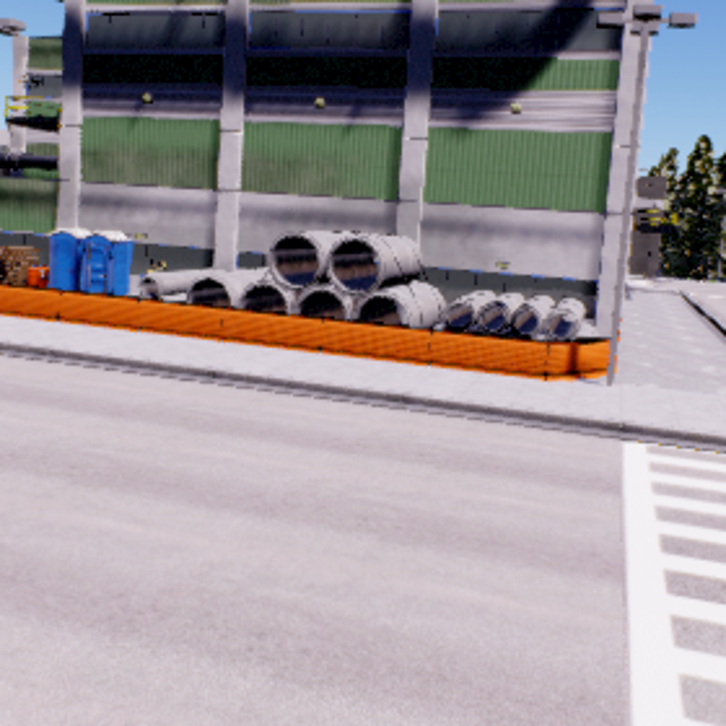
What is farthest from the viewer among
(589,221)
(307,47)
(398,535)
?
(307,47)

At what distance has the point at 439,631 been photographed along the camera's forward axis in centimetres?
922

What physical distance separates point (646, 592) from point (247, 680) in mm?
5292

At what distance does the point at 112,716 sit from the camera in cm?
731

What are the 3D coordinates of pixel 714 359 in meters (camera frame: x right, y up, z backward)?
(13.87, 0.28, -33.02)

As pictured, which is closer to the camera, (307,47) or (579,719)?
(579,719)

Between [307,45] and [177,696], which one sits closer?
[177,696]

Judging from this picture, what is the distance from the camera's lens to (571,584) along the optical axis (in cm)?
1066

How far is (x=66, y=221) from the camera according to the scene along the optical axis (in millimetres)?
37457

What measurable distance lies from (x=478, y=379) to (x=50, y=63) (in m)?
45.4

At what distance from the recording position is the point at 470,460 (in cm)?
1585

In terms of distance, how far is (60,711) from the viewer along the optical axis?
7329mm

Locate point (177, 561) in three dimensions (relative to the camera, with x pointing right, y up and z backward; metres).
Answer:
(-2.31, -2.42, -10.48)

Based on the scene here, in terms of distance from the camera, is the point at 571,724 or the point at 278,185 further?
the point at 278,185

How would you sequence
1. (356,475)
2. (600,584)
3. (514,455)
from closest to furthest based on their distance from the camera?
(600,584) → (356,475) → (514,455)

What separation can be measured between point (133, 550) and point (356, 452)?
587cm

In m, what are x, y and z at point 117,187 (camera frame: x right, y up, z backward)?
(-11.02, 7.98, -36.66)

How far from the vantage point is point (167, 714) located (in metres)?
7.41

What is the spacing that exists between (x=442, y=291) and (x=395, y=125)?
22.7 feet

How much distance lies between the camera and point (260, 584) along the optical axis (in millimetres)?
10014

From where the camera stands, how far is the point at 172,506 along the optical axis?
40.4ft

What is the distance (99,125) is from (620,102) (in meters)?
22.3

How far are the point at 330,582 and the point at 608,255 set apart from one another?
23756 mm
